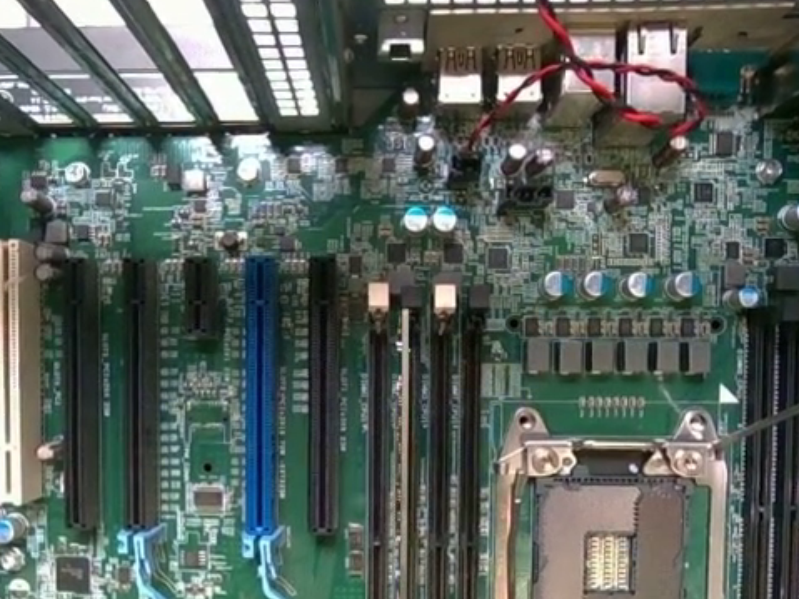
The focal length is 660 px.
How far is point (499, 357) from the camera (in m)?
0.219
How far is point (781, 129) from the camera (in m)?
0.213
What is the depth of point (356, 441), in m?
0.221
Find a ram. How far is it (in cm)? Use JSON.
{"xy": [404, 456], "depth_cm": 21.4}
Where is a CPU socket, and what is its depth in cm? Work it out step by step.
Position in the image: (611, 556)
Opposite edges: (493, 563), (726, 568)
Span in pixels = √((726 − 493)² + (568 − 563)²) = 233 px
Real span ≈ 7.8 cm
Distance = focal length × real span / span in pixels = 660 × 7.8 / 233 = 22.1 cm
